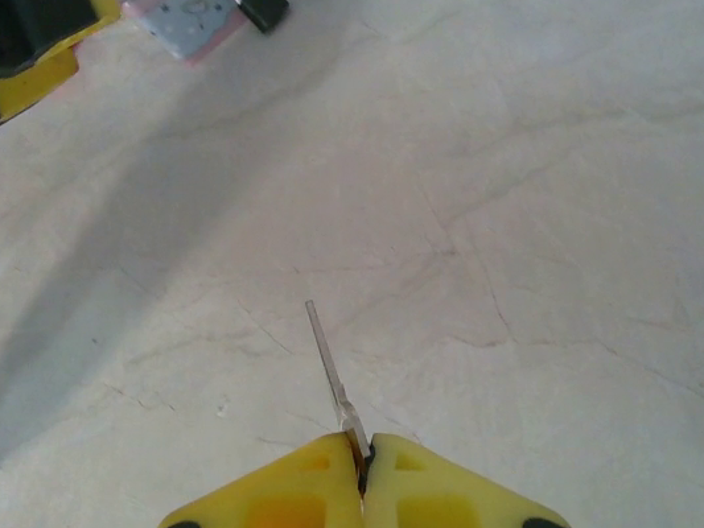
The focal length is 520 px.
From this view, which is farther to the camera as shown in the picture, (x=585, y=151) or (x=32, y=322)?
(x=32, y=322)

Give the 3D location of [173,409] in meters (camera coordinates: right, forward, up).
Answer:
(-0.110, 0.317, -0.090)

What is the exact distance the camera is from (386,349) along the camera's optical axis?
27.0 cm

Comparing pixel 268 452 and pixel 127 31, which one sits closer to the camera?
pixel 268 452

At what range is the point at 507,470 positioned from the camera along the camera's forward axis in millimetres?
223

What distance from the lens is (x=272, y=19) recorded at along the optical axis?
16.40 inches

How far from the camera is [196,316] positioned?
1.113ft

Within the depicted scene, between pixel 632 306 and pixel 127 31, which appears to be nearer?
pixel 632 306

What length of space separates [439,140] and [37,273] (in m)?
0.36

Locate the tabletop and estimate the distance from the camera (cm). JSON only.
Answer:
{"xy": [569, 217], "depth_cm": 25.4}

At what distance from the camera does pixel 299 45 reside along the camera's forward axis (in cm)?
40.3

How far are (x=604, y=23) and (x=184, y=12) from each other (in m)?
0.32

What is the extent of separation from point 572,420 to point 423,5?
0.28 m

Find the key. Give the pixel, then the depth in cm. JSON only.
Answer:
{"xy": [330, 371], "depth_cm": 27.2}

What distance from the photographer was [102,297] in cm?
39.0

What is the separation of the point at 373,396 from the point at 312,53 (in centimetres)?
26.3

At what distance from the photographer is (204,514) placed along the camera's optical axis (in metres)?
0.07

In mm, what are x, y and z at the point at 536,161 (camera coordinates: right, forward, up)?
(98, 274, 54)

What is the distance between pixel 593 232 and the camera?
246 mm
